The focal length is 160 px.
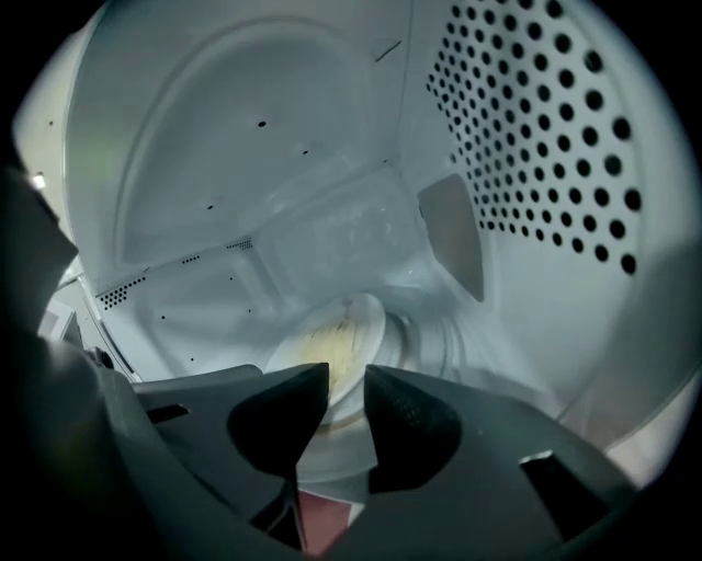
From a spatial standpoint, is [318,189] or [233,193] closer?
[233,193]

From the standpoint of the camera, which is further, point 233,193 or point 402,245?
point 402,245

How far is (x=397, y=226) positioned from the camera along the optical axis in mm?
229

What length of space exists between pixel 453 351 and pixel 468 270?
6.3 cm

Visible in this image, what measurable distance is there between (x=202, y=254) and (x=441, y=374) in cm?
30.2

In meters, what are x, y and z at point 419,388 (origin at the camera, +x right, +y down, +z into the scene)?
(0.032, 0.051, 0.065)

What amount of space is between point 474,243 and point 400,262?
18.2 centimetres

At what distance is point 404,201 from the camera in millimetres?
212

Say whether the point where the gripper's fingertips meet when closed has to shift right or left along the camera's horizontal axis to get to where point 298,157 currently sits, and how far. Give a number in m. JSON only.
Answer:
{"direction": "left", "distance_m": 0.042}

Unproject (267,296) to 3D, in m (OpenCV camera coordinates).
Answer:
(-0.157, 0.033, 0.289)

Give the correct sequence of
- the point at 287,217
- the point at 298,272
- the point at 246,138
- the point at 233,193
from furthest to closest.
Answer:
the point at 298,272
the point at 287,217
the point at 233,193
the point at 246,138

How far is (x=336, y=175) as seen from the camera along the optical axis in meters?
0.188

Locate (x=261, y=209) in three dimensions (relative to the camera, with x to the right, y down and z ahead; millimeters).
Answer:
(-123, -95, 203)

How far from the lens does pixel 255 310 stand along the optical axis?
0.266 metres

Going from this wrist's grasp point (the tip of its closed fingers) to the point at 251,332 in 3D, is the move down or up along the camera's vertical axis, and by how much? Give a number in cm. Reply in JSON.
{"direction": "down", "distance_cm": 3.6}

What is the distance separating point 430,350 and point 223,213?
0.254 meters

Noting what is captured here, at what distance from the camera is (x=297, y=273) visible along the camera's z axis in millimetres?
292

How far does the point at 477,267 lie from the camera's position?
2.87 inches

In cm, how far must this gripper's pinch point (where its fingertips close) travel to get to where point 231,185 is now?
17.5

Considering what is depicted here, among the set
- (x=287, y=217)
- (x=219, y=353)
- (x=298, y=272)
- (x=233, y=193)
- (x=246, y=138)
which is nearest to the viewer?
(x=246, y=138)

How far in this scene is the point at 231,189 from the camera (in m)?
0.128

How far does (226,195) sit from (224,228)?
74 mm

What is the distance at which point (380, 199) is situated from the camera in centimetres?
21.9

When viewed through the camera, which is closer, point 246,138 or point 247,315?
point 246,138

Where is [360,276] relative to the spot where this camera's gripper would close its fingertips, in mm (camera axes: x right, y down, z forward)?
(23, -56, 166)

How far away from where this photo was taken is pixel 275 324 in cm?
27.6

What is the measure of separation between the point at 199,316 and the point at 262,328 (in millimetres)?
105
